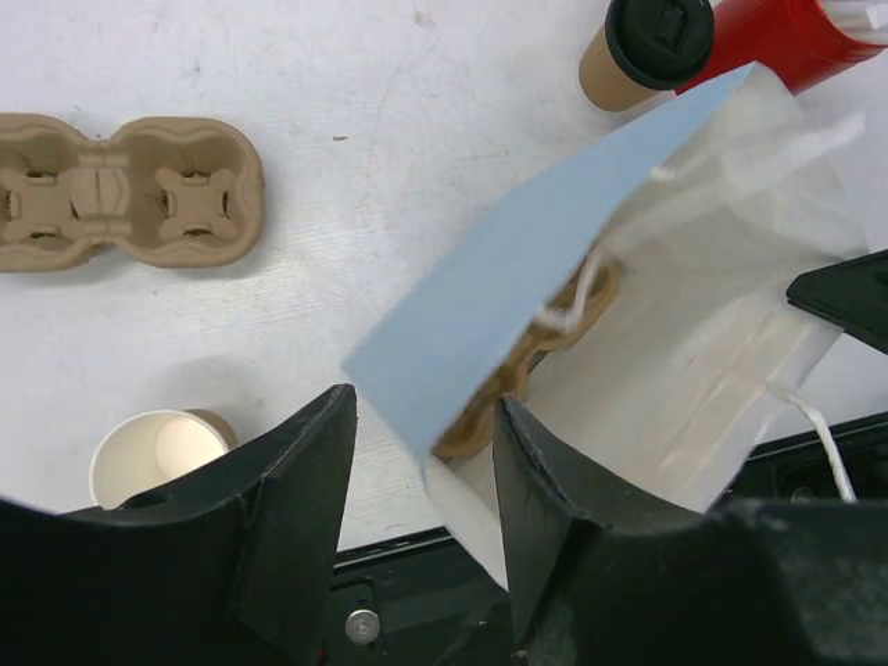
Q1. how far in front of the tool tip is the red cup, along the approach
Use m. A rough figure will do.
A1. 0.35 m

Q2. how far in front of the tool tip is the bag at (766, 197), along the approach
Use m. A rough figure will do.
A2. 0.15 m

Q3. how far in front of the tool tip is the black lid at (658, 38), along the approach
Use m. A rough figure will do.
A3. 0.35 m

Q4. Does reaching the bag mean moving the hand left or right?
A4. right

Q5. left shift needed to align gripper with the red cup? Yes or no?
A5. no

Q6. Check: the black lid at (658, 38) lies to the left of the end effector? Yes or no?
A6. no

